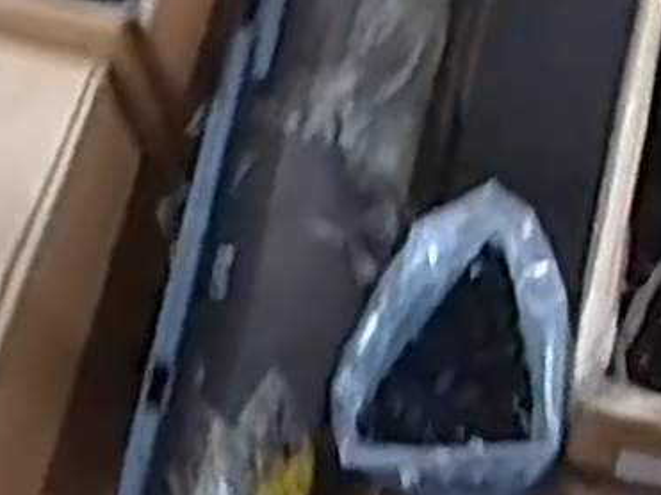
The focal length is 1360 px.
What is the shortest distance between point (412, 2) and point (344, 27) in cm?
4.9

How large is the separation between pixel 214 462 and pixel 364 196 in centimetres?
18.4

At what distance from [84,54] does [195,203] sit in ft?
0.357

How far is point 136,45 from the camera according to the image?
783 mm

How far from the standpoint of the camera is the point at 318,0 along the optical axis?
83.7 cm

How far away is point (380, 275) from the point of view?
831 millimetres

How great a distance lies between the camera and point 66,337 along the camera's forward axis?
0.848m

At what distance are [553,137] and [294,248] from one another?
27.9 cm

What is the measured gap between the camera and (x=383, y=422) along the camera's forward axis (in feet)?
2.808

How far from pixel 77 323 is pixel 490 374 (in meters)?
0.258

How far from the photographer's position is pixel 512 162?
1027 mm

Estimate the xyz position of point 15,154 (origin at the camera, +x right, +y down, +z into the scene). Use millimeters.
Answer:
(-177, -52, 799)

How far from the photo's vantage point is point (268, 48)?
0.824 m

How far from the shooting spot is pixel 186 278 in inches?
30.57

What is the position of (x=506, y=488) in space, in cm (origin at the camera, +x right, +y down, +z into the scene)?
(10.8, 14.7, 81.5)

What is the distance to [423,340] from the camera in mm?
860

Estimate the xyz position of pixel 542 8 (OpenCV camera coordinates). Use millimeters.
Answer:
(158, -177, 1016)

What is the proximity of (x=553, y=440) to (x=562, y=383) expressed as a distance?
35 millimetres
